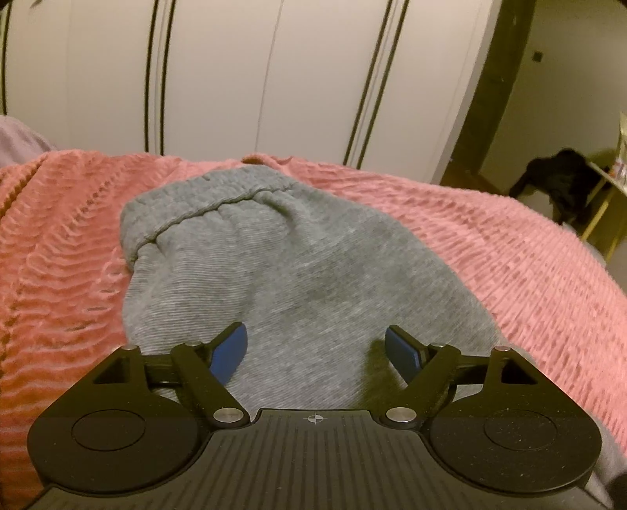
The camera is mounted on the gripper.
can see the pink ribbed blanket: Y
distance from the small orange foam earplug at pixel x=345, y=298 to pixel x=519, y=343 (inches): no small orange foam earplug visible
